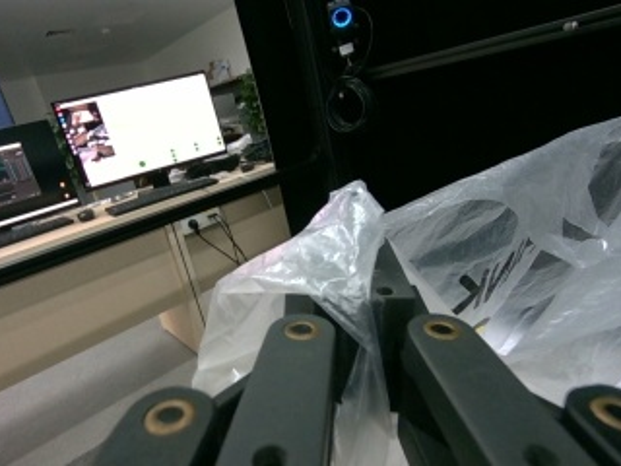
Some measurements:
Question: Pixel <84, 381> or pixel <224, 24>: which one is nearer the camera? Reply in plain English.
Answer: Out of pixel <84, 381> and pixel <224, 24>, closest to the camera is pixel <84, 381>.

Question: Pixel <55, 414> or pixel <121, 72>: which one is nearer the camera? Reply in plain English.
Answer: Out of pixel <55, 414> and pixel <121, 72>, closest to the camera is pixel <55, 414>.

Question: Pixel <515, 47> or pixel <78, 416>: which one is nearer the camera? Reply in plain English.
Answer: Out of pixel <515, 47> and pixel <78, 416>, closest to the camera is pixel <515, 47>.

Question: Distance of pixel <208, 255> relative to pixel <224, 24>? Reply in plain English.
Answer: The distance separating pixel <224, 24> and pixel <208, 255> is roughly 3.79m.

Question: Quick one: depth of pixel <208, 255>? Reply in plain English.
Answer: The range from the camera to pixel <208, 255> is 1.71m.

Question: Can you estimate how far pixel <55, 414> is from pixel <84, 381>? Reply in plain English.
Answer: Between pixel <84, 381> and pixel <55, 414>, the distance is 0.21m.

